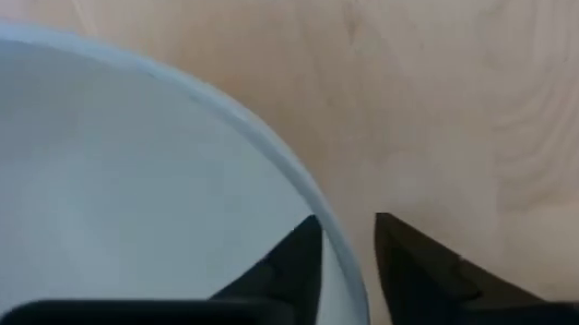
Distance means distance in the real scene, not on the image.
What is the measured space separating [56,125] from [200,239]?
2.53 inches

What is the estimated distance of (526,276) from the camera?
0.159 meters

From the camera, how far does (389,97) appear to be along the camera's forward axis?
13.6cm

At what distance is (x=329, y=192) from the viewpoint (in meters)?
0.151

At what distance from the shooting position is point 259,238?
142 millimetres

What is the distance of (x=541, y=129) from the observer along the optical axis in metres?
0.136

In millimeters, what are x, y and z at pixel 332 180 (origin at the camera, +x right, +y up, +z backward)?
(18, -8, -149)

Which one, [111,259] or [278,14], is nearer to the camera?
[278,14]

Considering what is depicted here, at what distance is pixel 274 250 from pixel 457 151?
0.323 ft

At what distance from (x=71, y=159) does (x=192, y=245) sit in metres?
0.054

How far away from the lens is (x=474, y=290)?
0.191 feet

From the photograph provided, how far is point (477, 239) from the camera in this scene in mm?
154

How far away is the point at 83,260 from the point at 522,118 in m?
0.186

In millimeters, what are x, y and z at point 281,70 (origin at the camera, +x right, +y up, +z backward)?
(-3, 35, -136)

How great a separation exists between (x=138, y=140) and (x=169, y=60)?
0.033 metres

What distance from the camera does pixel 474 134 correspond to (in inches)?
5.44

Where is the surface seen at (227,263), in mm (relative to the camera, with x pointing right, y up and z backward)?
(-25, -42, -148)

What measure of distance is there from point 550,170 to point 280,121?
0.376ft

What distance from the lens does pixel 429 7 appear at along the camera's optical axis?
12.4cm

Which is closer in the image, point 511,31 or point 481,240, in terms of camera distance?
point 511,31
